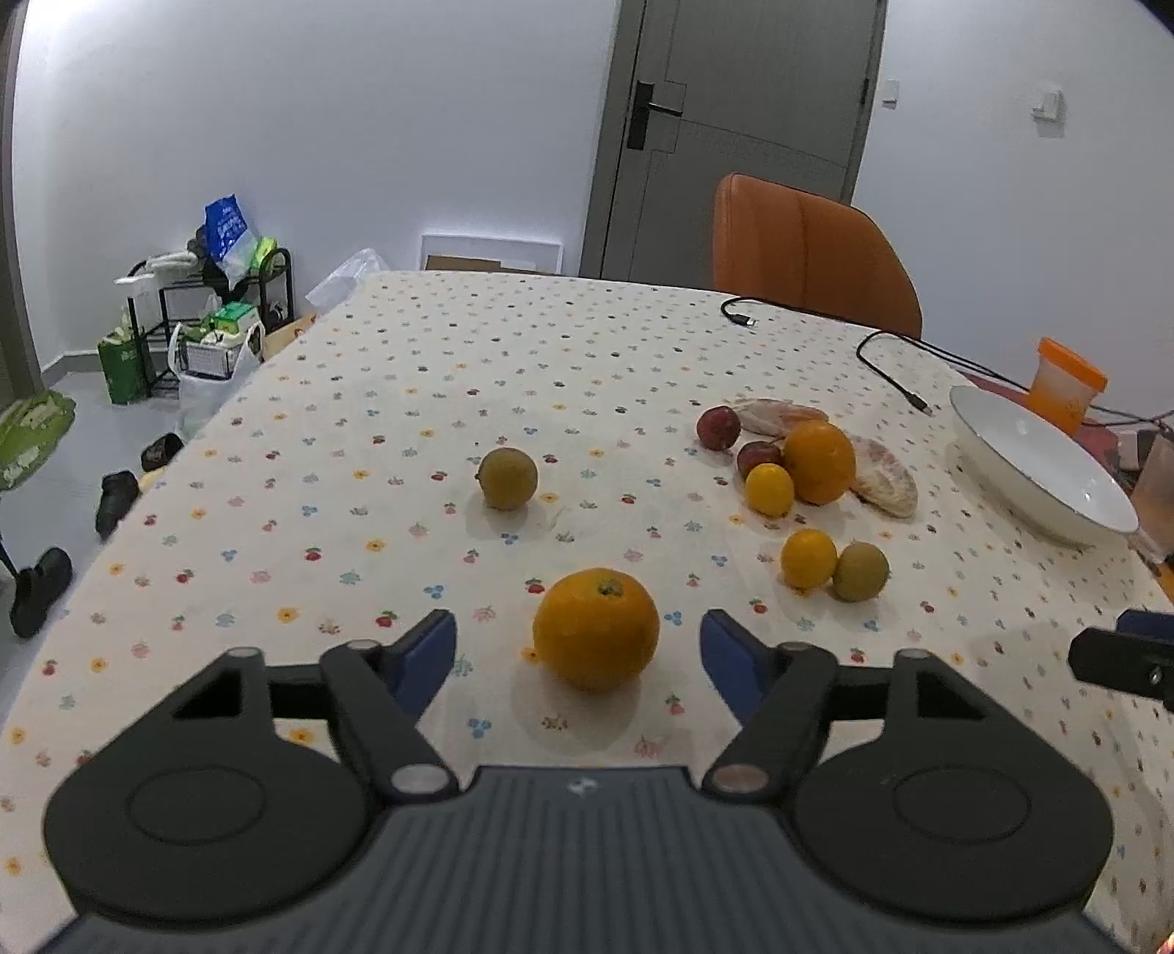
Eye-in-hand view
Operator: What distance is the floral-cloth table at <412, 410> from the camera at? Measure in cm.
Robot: 30.3 centimeters
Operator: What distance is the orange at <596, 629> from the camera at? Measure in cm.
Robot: 15.9 centimeters
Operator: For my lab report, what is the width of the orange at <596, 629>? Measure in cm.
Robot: 3.9 centimeters
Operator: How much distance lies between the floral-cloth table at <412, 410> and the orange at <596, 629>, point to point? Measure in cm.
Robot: 19.7 centimeters
